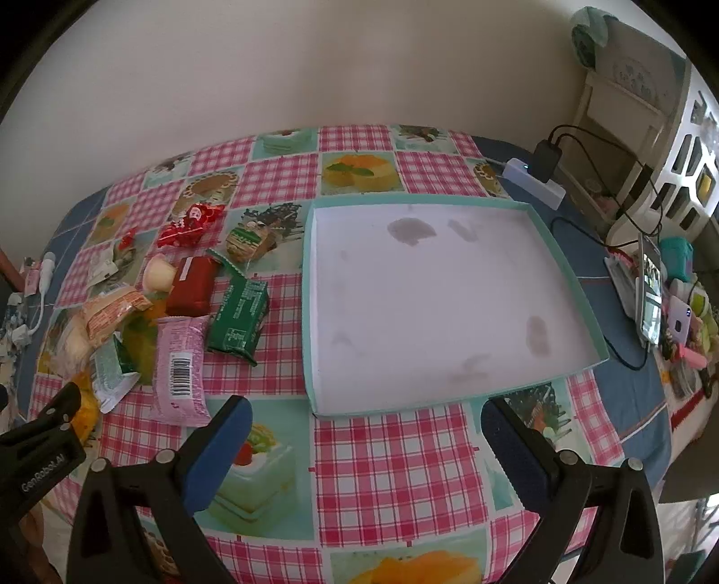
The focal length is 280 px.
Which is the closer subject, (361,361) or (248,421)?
(248,421)

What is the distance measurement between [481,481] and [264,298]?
238mm

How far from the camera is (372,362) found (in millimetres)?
230

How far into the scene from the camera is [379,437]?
199 mm

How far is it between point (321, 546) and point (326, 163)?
1.524 ft

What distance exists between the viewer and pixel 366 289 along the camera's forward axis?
26.5 cm

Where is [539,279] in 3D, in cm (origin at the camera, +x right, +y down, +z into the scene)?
(20.7, -4.4, 27.9)

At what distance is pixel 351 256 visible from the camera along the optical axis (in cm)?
28.4

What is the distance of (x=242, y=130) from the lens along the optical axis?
42.8cm

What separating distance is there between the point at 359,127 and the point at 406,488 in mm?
537

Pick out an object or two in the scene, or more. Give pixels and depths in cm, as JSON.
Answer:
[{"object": "pink pack", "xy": [178, 366], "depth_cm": 18.6}, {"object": "power strip", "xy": [534, 181], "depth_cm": 36.0}, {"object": "shallow teal box", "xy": [310, 292], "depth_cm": 24.7}]

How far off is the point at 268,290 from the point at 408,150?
1.104 feet

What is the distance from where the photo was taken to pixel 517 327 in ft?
0.813

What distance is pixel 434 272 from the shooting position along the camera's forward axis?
0.911ft

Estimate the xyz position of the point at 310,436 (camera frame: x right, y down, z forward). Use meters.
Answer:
(-0.042, 0.093, 0.198)

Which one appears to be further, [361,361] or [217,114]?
[217,114]

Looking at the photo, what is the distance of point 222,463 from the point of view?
0.073 m

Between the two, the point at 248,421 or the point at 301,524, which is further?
the point at 301,524
